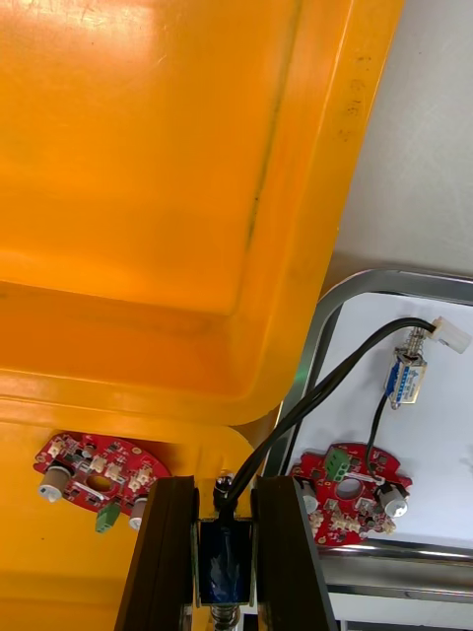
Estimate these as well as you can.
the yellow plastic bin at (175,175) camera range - 18.6 centimeters
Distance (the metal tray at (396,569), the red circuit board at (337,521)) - 7.4 centimeters
